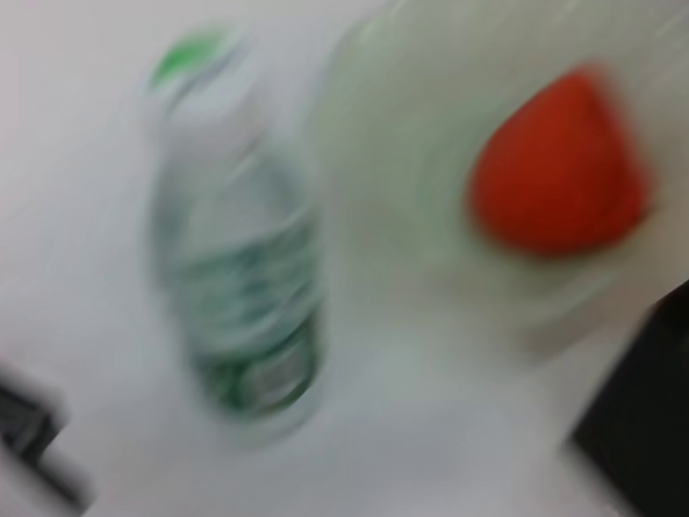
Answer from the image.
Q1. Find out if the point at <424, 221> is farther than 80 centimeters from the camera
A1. No

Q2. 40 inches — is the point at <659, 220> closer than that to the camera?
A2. Yes

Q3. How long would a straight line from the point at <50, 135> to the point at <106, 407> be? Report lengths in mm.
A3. 211 millimeters

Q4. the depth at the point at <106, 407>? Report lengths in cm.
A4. 35.1 centimeters

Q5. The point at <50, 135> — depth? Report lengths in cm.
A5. 47.2 centimeters

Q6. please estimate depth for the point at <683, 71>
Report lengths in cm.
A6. 44.2 centimeters

